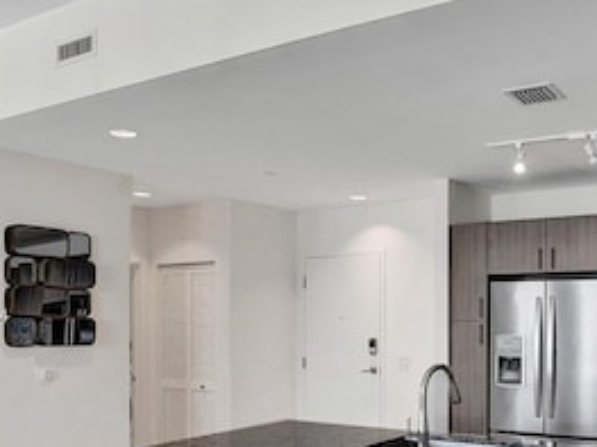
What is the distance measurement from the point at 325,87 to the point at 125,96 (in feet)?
3.10

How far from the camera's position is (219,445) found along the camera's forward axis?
10.5ft

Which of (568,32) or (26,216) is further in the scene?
(26,216)

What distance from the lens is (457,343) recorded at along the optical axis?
5169 mm

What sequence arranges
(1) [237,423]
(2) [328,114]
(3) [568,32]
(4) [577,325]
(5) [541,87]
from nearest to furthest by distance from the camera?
(3) [568,32] < (5) [541,87] < (2) [328,114] < (4) [577,325] < (1) [237,423]

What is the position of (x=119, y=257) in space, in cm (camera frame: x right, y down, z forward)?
(-125, 28, 553)

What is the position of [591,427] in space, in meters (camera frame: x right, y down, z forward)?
(2.02, 1.41, 4.50)

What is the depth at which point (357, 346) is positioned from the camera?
6341 millimetres

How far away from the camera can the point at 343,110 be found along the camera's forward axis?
374cm

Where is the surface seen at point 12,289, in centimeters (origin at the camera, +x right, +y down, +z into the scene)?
(-174, 45, 488)

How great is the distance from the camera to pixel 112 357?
5376mm

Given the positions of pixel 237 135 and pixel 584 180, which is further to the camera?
pixel 584 180

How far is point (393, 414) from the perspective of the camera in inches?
235

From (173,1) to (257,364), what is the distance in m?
3.86

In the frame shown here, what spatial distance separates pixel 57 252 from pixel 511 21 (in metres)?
3.58

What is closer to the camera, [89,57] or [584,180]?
[89,57]

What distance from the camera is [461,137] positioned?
13.6 feet

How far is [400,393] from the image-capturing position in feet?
19.4

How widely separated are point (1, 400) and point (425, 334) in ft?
10.2

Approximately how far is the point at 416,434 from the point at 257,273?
11.5 ft

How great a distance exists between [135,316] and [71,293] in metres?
2.11

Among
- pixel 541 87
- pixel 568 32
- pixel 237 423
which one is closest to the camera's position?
pixel 568 32

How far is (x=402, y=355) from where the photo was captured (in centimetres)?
600
